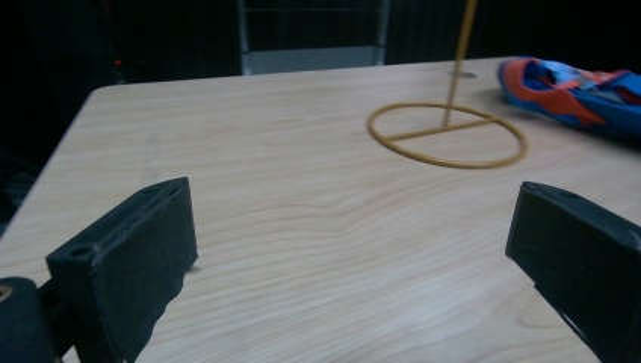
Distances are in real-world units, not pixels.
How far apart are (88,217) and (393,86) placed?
0.408 metres

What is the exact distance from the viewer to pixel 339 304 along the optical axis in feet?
0.539

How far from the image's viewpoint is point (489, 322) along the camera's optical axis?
0.514 feet

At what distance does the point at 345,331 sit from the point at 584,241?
0.359 ft

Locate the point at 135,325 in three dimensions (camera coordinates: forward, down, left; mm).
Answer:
(64, 28, 36)

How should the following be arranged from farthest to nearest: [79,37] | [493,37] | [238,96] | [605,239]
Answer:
[493,37]
[79,37]
[238,96]
[605,239]

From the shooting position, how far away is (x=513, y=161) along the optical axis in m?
0.291

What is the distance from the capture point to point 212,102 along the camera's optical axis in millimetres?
412

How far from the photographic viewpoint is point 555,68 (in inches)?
16.64

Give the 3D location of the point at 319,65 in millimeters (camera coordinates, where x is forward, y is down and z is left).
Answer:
(1840, -652, 5)

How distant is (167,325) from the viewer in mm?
152

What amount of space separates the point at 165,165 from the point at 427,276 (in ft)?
0.731

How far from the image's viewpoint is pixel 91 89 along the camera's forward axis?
120.7cm

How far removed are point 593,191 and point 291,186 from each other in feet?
0.779

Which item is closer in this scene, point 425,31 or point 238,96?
point 238,96

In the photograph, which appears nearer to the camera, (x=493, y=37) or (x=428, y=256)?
(x=428, y=256)

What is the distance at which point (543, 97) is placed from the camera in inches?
14.30

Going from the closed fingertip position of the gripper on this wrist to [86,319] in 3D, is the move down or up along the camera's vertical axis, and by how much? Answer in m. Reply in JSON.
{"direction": "down", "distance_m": 0.016}

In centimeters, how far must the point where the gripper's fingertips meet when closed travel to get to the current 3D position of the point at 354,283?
7.8

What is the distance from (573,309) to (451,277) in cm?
11.0

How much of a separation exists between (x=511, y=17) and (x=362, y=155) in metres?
1.497

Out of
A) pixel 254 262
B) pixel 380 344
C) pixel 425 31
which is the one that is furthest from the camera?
pixel 425 31

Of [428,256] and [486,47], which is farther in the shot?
[486,47]

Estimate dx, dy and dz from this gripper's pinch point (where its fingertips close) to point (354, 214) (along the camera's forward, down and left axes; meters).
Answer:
(0.113, 0.015, -0.014)

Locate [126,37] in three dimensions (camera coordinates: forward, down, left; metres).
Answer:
(1.685, -0.750, 1.006)

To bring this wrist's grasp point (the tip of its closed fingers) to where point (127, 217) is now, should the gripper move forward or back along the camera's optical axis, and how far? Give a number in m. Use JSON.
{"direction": "back", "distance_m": 0.047}

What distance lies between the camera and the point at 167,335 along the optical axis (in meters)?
0.149
